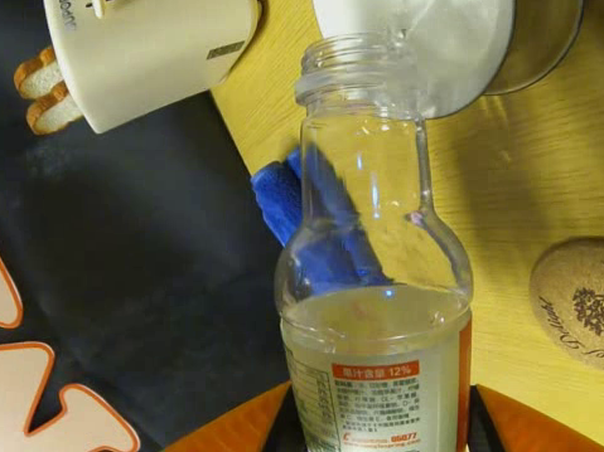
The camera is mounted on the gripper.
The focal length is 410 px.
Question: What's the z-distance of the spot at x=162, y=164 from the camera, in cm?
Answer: 48.5 cm

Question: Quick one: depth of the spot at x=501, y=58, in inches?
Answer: 3.9 in

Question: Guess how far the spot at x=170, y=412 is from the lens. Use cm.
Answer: 44.5 cm

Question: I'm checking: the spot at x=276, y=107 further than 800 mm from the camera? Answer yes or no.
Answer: No

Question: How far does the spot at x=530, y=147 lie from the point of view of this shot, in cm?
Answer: 15.9 cm

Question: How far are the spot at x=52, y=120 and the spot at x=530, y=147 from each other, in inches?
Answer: 15.3 in

